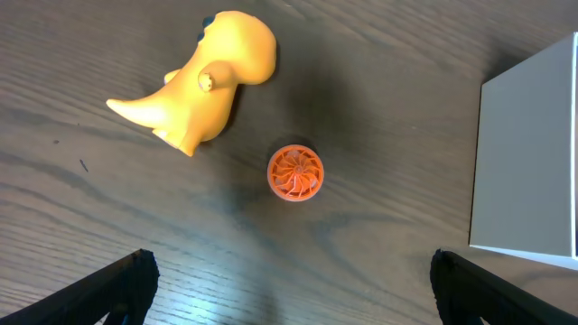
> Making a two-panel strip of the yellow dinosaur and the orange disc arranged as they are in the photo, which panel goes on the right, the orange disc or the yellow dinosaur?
The orange disc.
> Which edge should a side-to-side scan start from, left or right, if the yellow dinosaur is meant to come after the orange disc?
Right.
